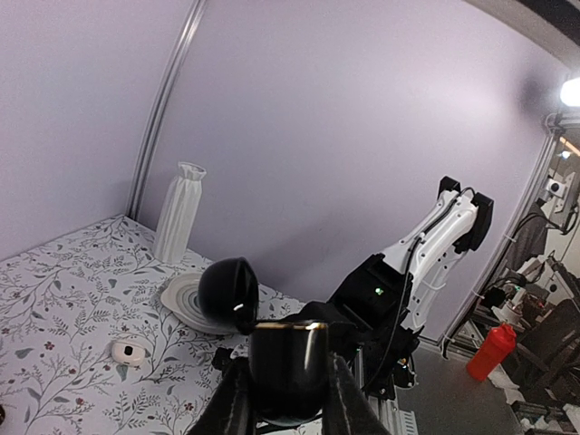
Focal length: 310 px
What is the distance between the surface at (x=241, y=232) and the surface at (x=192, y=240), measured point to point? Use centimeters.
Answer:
Around 15.7 cm.
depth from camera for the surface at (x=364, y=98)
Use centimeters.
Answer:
The surface at (x=364, y=98) sits about 69.8 cm away.
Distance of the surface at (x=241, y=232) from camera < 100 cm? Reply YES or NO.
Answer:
YES.
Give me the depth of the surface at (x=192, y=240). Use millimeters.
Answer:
865 mm from the camera.
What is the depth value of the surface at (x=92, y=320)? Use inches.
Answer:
Its depth is about 17.4 in.
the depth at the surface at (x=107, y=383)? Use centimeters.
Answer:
Approximately 34.8 cm.
